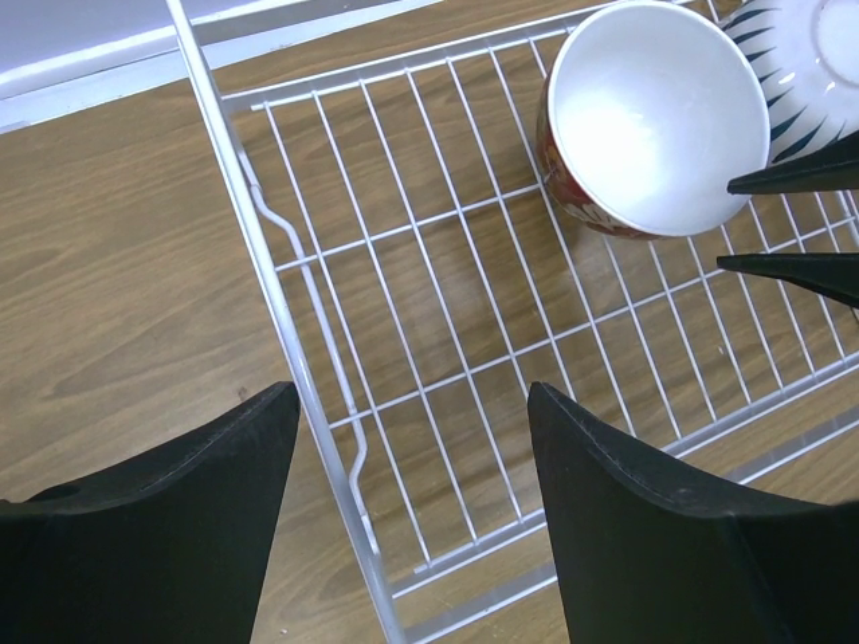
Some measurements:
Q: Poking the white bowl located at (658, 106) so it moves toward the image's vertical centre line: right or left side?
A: Right.
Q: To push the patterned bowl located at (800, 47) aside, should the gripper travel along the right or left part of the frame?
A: Right.
